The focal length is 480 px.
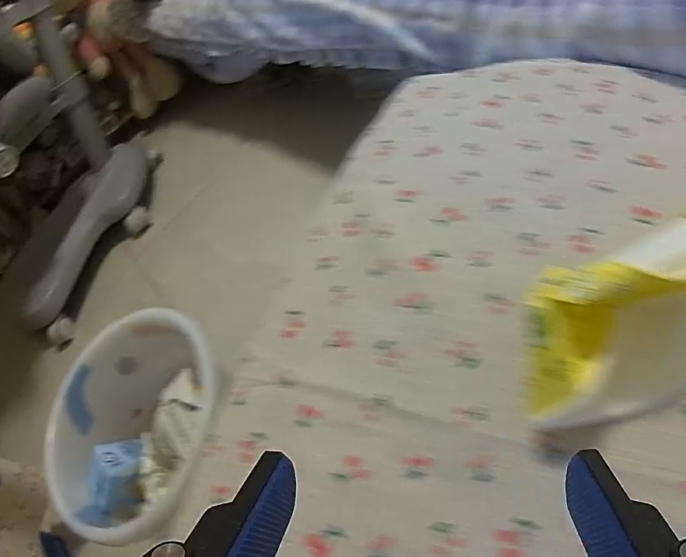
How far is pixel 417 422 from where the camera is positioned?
0.692ft

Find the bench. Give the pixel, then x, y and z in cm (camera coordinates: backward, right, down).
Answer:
(429, 332), at (-23.7, 4.3, 2.7)

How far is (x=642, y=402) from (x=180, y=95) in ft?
5.63

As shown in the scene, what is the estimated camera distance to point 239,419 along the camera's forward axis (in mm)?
266

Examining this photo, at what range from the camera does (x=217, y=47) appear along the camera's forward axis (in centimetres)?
96.6

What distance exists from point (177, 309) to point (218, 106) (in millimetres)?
788

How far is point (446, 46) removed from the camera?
0.49m

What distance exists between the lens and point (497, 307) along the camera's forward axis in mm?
230

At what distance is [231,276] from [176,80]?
3.053 ft

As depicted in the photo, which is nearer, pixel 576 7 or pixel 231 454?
pixel 231 454

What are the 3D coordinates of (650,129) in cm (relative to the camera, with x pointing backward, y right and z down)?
(-26.1, 19.7, -10.7)

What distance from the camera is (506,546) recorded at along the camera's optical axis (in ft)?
0.53

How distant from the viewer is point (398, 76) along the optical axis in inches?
36.41

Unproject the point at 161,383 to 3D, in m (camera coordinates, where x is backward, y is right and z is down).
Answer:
(-0.431, -0.178, 0.094)

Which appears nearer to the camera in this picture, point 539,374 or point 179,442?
point 539,374

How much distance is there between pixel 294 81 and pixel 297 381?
1.18m

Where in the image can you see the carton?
(643, 310)

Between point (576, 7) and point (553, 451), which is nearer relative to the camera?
point (553, 451)

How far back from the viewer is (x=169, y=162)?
4.218 ft
